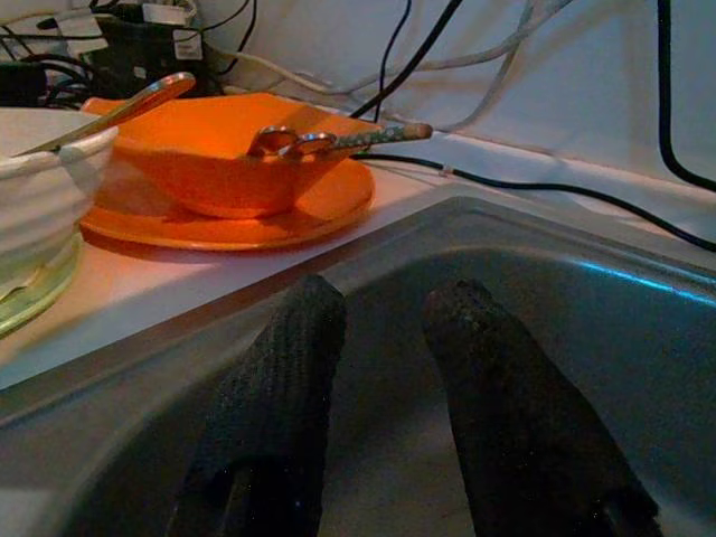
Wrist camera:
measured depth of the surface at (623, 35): 31.5 centimeters
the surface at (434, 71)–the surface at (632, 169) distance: 19.3 centimeters
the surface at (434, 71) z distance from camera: 41.7 centimeters
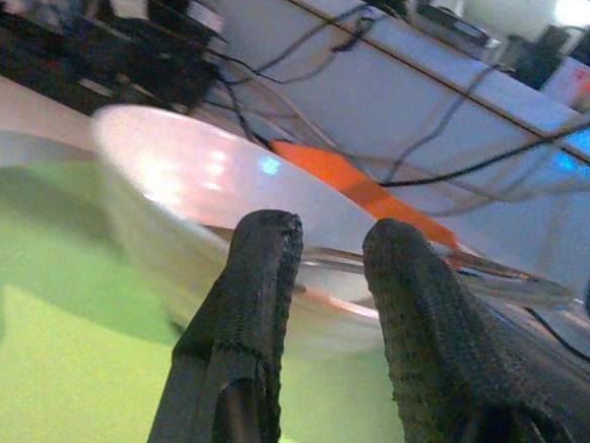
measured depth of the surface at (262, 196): 24.5 centimeters
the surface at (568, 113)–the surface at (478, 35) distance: 13.8 centimeters
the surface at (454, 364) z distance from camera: 5.9 centimeters
